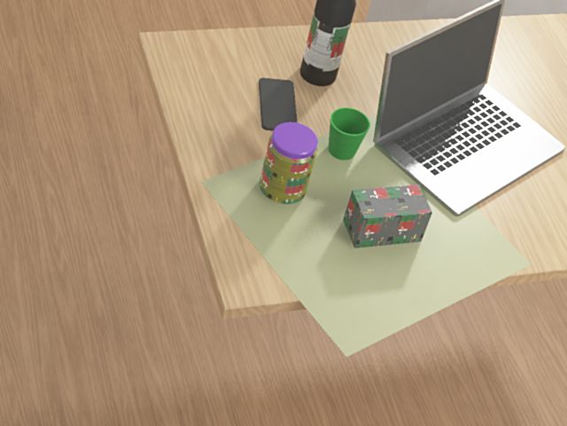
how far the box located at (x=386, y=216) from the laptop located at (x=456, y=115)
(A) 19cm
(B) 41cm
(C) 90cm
(B) 41cm
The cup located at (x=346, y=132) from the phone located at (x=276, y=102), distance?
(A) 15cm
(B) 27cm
(A) 15cm
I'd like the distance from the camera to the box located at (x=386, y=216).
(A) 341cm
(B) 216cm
(B) 216cm
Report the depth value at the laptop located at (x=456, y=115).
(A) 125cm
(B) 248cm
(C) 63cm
(B) 248cm
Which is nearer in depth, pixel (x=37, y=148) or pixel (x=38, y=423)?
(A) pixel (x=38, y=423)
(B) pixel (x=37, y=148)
(A) pixel (x=38, y=423)
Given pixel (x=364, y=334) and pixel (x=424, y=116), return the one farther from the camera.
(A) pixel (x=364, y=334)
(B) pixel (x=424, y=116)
(B) pixel (x=424, y=116)
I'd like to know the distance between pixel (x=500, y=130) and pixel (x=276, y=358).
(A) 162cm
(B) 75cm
(B) 75cm
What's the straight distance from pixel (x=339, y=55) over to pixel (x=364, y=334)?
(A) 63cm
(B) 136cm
(A) 63cm
